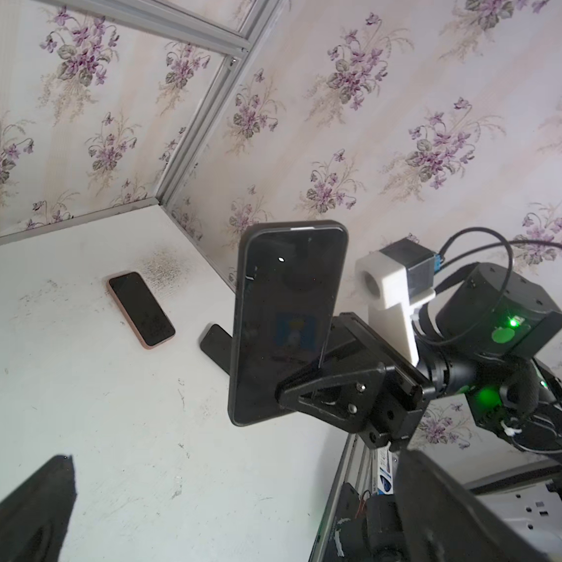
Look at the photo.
Question: What's the horizontal offset of the phone at (292,255) from the tool tip in this view?
Answer: Right 33 millimeters.

Question: if the hand moves 180 millimeters straight ahead, does it still fall short of the phone at (292,255)
Answer: No.

